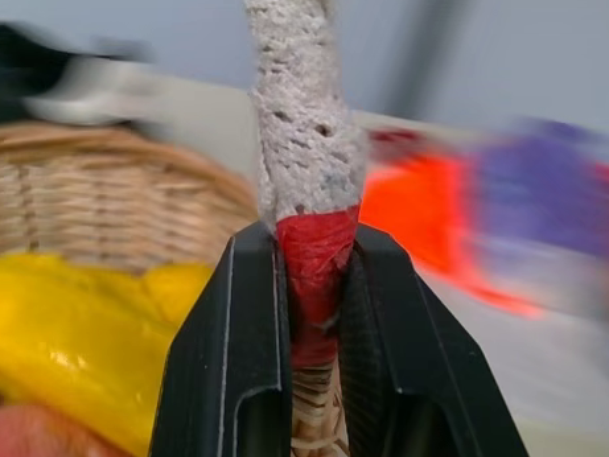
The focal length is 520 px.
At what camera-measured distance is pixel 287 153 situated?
7.4 cm

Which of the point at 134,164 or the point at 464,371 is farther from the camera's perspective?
the point at 134,164

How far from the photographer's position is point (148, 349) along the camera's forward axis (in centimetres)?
16.1

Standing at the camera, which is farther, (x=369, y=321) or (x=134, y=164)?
(x=134, y=164)

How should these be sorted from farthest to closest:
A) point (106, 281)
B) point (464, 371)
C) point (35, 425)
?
point (106, 281) > point (35, 425) > point (464, 371)

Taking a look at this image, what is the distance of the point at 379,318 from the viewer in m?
0.068

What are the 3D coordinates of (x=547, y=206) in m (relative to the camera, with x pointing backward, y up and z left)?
(-0.350, 0.014, -0.155)

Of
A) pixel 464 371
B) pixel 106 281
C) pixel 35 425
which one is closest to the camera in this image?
pixel 464 371

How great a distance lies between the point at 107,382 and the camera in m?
0.150

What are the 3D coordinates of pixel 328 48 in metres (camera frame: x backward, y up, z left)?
(-0.074, 0.026, -0.003)

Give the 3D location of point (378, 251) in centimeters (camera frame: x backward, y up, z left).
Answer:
(-8.1, -0.3, -1.1)

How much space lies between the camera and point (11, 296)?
0.543ft

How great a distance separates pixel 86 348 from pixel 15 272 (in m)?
0.044

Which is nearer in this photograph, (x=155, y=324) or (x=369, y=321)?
(x=369, y=321)

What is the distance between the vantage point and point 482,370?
0.066m

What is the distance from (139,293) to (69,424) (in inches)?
2.48

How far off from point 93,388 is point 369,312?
0.111 meters

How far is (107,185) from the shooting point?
0.237m

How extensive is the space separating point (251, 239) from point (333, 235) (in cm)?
1.3

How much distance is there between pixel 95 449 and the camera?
5.78 inches

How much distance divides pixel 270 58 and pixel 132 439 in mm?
118

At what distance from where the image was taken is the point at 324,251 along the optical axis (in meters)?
0.077
